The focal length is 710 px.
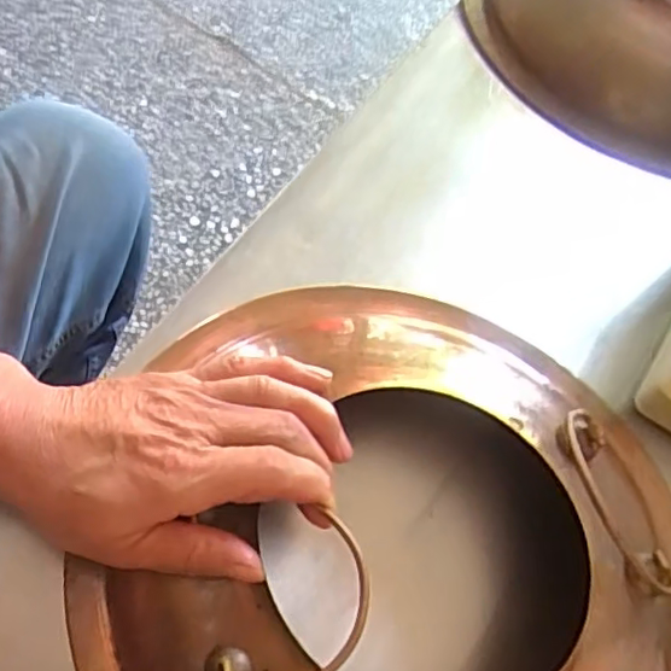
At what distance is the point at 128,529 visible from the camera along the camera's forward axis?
26.2 cm

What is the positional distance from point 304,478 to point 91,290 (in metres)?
0.214

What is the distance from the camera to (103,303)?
43.2cm

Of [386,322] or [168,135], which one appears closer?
[386,322]

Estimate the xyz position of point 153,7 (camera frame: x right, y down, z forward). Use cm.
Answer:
(-30.3, -53.3, 114.7)

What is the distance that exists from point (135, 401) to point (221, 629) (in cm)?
9.9

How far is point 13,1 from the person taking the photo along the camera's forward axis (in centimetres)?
107.9

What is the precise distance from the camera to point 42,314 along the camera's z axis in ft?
1.323

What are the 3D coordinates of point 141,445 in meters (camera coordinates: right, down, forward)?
(-0.077, 0.044, 0.268)

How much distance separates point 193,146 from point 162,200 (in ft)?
0.366

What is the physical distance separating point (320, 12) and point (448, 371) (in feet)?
3.284

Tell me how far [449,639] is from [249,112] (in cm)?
86.9

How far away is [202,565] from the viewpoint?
0.271 m

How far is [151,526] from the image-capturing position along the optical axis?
0.268m

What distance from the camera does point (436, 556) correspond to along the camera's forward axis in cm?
39.4

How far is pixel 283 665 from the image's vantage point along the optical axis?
10.72 inches

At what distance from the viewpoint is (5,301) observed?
1.267 feet

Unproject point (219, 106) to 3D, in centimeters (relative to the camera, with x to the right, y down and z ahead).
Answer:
(-18.2, -34.0, 106.6)

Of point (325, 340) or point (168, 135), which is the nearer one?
point (325, 340)

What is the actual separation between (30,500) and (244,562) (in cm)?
9.1
